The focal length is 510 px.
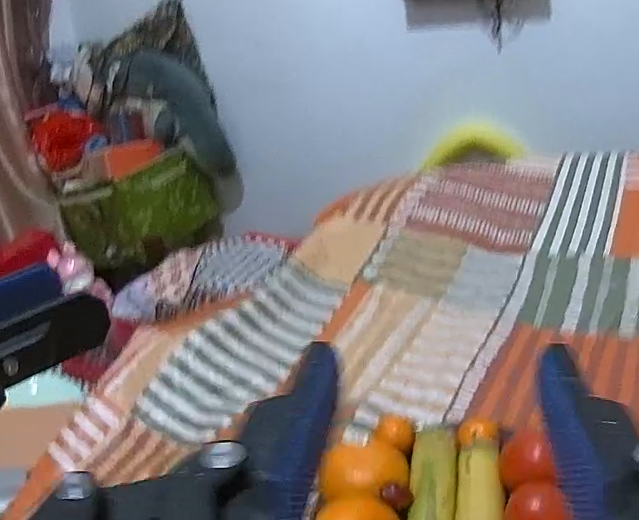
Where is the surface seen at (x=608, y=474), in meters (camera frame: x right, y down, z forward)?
(0.045, 0.036, 0.069)

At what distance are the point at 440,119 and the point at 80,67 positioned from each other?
4.453ft

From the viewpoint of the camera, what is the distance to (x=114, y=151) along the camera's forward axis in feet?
5.08

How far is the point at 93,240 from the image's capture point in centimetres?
170.8

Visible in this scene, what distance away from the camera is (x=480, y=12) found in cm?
125.5

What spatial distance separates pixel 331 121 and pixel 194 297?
0.79 meters

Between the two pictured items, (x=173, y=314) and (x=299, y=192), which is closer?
(x=173, y=314)

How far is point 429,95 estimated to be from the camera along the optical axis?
144.0cm

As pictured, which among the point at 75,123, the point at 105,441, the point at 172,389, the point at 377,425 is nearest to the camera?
the point at 377,425

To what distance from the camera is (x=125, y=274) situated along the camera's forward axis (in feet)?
5.56

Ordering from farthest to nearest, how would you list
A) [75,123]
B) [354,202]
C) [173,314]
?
[75,123]
[173,314]
[354,202]

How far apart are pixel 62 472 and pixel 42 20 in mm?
2033

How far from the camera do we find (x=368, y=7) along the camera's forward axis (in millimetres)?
1390

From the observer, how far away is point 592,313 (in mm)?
508

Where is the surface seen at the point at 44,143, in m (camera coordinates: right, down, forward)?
(-1.037, -0.398, 1.674)

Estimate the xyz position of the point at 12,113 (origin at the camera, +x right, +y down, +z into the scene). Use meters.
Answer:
(-1.191, -0.509, 1.634)

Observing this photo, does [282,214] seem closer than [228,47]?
No

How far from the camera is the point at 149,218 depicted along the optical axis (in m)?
1.65

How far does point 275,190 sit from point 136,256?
557 mm

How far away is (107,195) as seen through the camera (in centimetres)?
157.8

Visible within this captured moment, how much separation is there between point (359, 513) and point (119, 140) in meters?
1.60

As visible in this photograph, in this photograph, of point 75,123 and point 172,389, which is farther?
point 75,123

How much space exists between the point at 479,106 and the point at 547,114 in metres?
0.20
